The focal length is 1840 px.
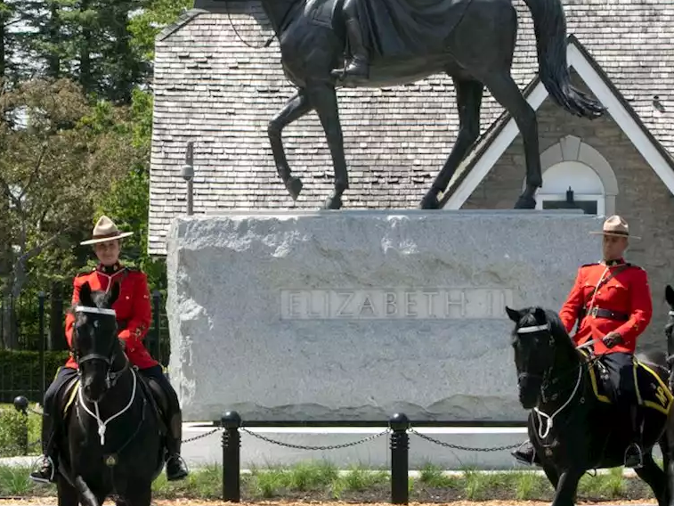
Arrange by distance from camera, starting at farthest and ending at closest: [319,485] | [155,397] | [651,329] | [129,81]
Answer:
[129,81] → [651,329] → [319,485] → [155,397]

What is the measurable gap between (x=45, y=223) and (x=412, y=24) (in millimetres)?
26648

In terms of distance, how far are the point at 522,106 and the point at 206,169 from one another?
1408 centimetres

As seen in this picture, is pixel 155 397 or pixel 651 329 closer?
pixel 155 397

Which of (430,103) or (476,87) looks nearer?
(476,87)

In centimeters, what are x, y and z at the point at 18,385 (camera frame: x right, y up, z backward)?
(-627, -260, -3614)

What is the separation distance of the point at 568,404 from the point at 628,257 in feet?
62.3

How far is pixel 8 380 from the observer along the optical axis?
41.1 m

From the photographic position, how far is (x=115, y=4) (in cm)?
5801

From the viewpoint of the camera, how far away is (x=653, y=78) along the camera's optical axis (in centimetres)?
3395

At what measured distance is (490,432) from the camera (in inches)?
711

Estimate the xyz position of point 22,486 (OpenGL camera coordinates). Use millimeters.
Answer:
(-2910, -2164, -17018)

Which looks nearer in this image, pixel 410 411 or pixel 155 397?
pixel 155 397

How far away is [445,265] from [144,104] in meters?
27.9

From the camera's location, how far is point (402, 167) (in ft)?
106

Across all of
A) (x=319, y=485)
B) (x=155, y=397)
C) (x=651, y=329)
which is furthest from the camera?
(x=651, y=329)

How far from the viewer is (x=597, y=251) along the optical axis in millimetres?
18180

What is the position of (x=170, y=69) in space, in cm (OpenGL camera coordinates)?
(-304, 336, -3350)

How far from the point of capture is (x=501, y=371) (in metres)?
18.2

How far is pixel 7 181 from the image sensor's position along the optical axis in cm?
4226

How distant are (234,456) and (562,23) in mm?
5320

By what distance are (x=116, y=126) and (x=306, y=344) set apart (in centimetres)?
2999

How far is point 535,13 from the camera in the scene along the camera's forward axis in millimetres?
17944
